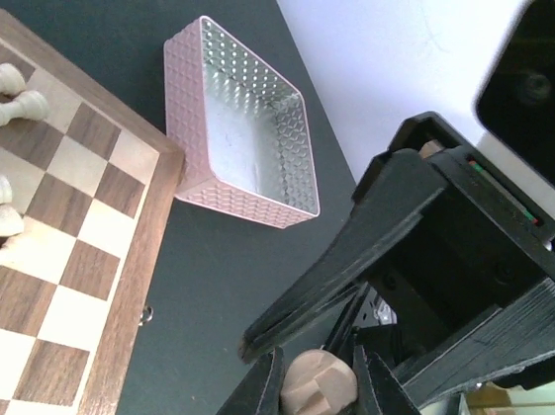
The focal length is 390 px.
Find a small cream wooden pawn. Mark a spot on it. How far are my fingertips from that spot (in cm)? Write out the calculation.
Where the fingertips would meet: pixel (320, 373), depth: about 9.6 cm
Small cream wooden pawn: pixel (30, 106), depth: about 21.7 cm
Forward = object depth - fingertip depth = 21.7 - 9.6 = 12.1 cm
Right of the fingertips: about -16.4 cm
Down from the fingertips: about -10.9 cm
Straight-line distance = sqrt(forward^2 + right^2 + down^2) = sqrt(12.1^2 + (-16.4)^2 + (-10.9)^2) = 23.1 cm
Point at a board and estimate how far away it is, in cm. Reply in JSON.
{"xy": [80, 172], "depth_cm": 24.6}
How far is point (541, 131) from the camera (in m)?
0.10
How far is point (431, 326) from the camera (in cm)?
15.2
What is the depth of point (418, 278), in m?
0.15
